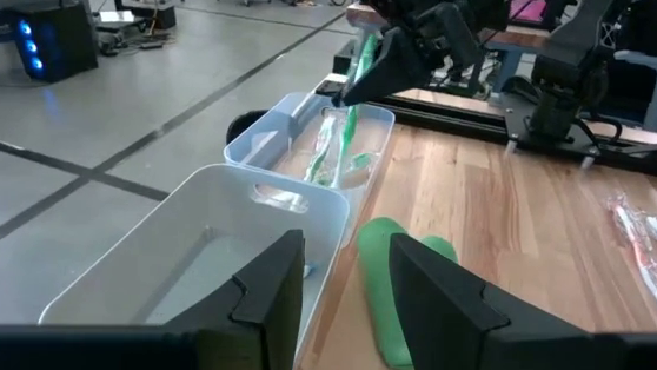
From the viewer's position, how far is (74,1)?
2895 millimetres

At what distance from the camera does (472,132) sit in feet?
2.035

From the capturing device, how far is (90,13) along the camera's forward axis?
2995 mm

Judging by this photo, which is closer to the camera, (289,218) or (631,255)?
(289,218)

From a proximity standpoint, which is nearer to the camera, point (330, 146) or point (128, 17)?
point (330, 146)

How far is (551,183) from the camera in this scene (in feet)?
1.731

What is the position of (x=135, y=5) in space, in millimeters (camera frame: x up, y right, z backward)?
(1897, -2036, -3938)

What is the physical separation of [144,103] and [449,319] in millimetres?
2980

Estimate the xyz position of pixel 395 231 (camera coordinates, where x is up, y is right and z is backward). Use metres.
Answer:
(-0.043, 0.061, -0.357)

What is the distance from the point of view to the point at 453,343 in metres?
0.069

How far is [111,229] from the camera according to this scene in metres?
1.579

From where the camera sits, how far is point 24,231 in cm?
151.4

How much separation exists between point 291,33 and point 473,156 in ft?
14.696

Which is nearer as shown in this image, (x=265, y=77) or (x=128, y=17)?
(x=265, y=77)

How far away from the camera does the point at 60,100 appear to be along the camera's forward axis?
2580 millimetres

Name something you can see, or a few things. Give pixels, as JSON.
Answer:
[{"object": "green wrapped toothbrush", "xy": [350, 123]}]

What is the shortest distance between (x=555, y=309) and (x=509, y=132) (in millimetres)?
329

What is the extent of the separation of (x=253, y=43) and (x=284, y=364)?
175.23 inches
